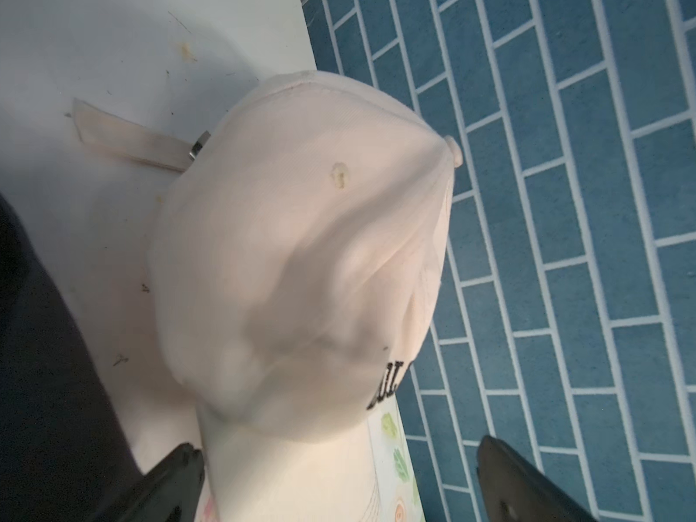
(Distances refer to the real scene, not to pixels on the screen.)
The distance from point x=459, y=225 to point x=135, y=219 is 31.0 centimetres.
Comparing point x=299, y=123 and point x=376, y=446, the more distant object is point x=376, y=446.
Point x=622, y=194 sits 27.7 centimetres from the camera.
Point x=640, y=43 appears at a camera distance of 26.4 centimetres.
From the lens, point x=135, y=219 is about 13.9 centimetres away.
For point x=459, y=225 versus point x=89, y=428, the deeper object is point x=459, y=225.
